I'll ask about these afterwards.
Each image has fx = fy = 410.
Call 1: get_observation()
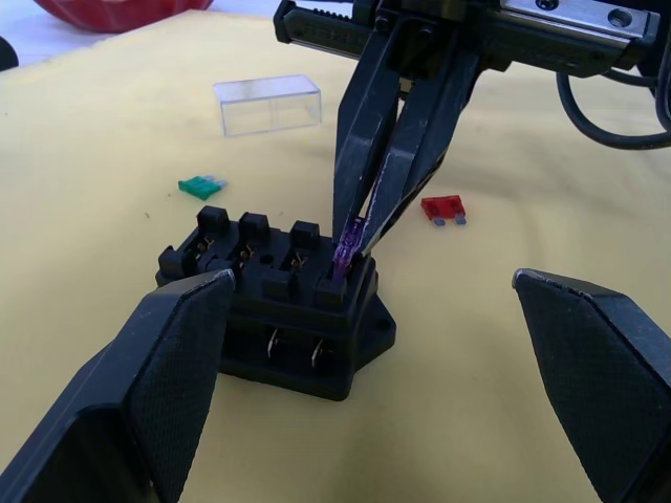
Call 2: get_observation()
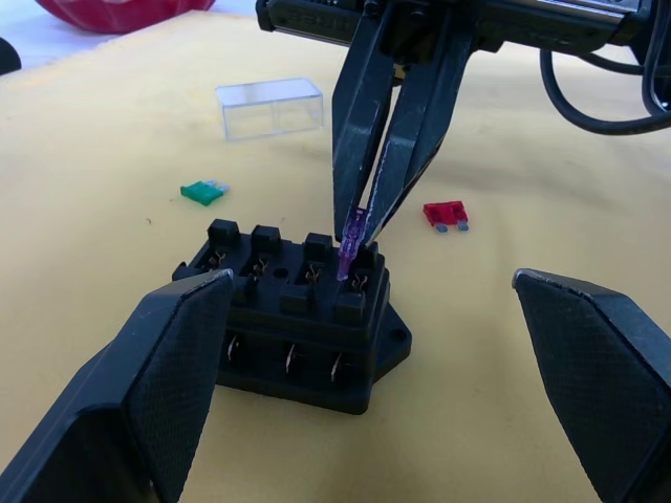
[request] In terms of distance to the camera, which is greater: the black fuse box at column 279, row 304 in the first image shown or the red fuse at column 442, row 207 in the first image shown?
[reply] I'd go with the red fuse.
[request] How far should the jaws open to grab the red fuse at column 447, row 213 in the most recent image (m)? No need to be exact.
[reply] My estimate is 0.02 metres.
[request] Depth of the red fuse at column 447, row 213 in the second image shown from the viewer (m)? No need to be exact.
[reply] Looks like 0.21 metres.
